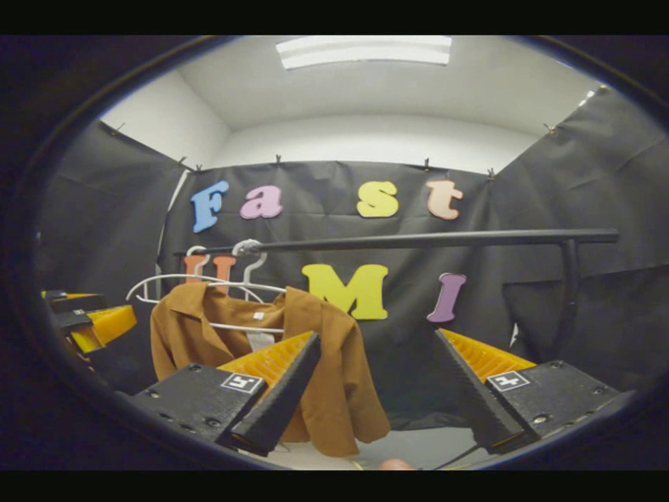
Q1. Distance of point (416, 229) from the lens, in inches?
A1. 48.6

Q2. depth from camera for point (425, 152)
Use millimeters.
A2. 1692

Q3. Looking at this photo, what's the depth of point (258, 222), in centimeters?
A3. 141.2

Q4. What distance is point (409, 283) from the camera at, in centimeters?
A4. 112.0

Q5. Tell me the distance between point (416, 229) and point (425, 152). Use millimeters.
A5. 968

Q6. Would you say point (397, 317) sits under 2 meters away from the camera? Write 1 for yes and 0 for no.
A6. 1

